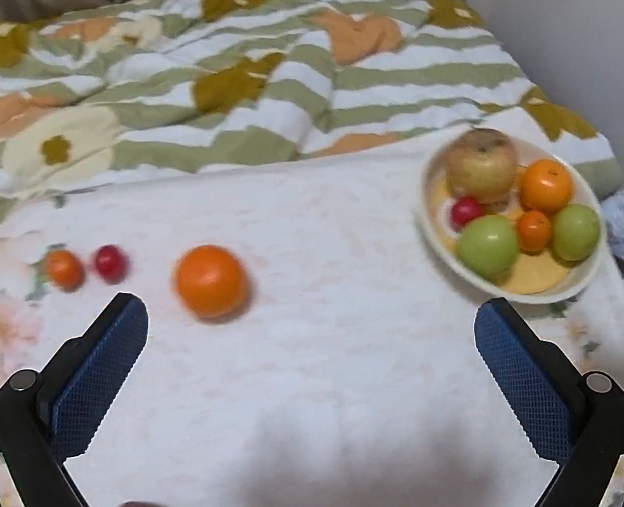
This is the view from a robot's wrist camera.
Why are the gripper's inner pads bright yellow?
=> The gripper's inner pads are not yellow; they are dark blue.
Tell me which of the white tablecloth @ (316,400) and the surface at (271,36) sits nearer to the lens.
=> the white tablecloth @ (316,400)
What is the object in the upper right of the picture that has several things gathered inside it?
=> It is a round, pale bowl.
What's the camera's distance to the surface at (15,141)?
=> approx. 613 mm
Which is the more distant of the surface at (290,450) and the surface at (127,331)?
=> the surface at (290,450)
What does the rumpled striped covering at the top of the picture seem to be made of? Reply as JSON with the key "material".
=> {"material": "fabric"}
